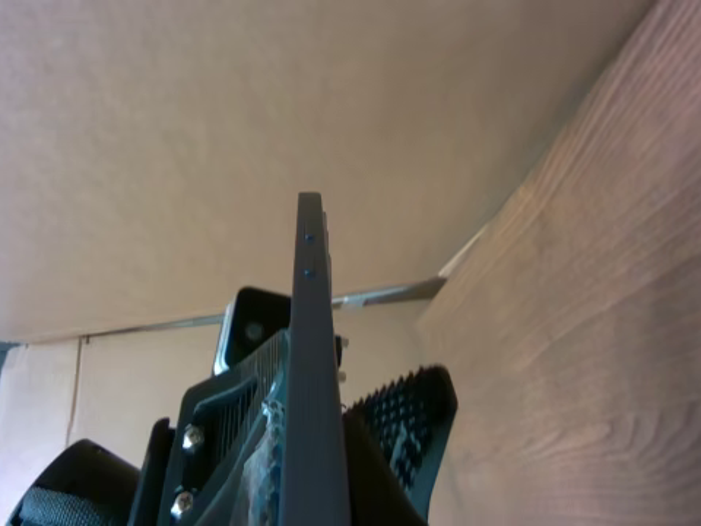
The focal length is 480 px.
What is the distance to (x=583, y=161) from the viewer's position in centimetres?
42.2

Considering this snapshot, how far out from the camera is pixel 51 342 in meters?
0.867

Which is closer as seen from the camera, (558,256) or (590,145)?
(590,145)

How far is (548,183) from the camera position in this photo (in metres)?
0.472

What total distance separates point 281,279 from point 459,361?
30.6 cm

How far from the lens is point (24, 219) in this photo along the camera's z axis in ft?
1.497

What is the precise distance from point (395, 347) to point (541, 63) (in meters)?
0.674

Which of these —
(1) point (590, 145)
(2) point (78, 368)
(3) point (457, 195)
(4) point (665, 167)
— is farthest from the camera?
(2) point (78, 368)

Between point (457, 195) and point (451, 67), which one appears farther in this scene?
point (457, 195)

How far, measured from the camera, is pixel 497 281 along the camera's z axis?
0.598 metres

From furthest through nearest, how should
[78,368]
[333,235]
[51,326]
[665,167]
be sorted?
[78,368] → [51,326] → [333,235] → [665,167]

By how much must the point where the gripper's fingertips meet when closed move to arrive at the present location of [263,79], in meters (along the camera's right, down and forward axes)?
(-0.058, -0.167, 0.245)

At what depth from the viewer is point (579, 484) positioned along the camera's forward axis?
0.493 m

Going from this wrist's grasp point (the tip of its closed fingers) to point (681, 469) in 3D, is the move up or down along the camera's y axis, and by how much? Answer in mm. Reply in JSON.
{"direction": "down", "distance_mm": 122}

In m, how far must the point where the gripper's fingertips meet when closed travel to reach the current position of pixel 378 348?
0.883

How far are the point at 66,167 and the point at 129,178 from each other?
0.051 metres

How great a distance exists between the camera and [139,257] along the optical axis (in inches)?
22.98

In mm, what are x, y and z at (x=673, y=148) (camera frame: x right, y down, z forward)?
(224, -79, 336)

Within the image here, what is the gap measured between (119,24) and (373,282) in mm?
601

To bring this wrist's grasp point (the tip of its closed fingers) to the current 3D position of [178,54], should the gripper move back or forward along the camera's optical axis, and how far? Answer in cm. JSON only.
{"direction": "forward", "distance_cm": 21.1}

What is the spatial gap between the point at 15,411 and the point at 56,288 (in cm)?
39.8

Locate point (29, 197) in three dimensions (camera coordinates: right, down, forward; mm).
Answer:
(-298, -60, 424)

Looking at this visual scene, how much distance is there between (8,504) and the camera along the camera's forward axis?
801 millimetres

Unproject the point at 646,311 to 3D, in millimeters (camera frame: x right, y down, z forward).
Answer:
(230, 38, 378)

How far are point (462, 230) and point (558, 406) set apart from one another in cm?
25.8

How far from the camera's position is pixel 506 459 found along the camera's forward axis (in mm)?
642
